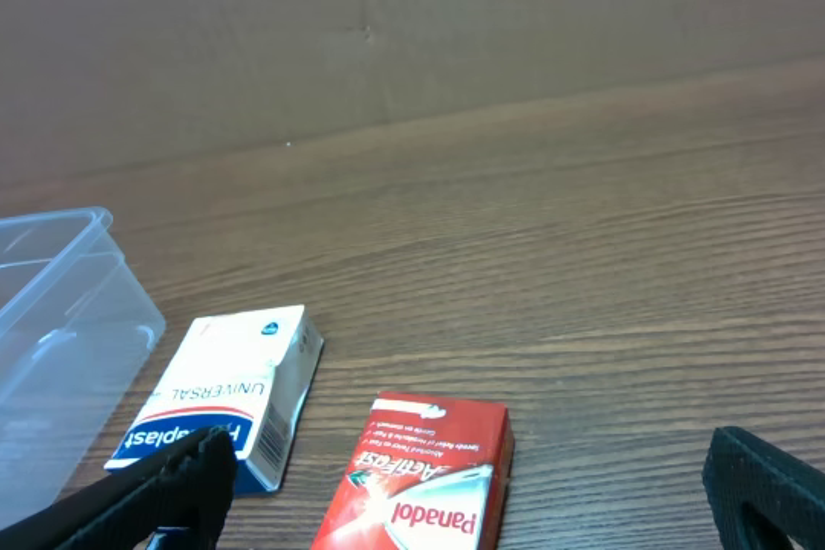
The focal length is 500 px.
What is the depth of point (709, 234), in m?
0.35
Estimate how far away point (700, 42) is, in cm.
54.8
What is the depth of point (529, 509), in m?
0.23
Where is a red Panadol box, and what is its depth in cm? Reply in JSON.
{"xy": [422, 482], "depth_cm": 21.0}
